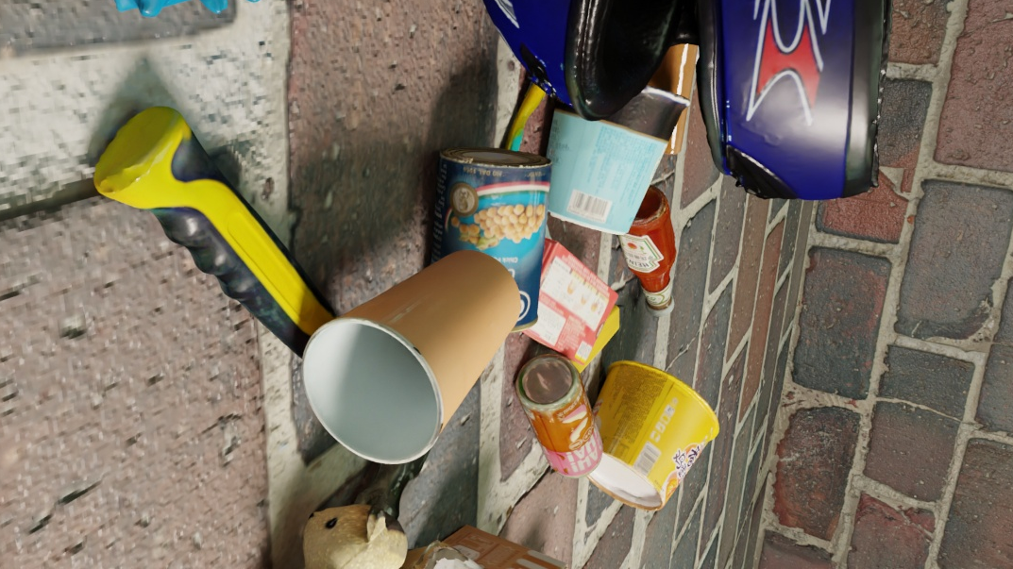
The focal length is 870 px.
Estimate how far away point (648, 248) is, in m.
0.93
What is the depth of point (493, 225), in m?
0.53
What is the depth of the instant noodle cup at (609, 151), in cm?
70.7
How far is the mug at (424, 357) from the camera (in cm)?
46.3
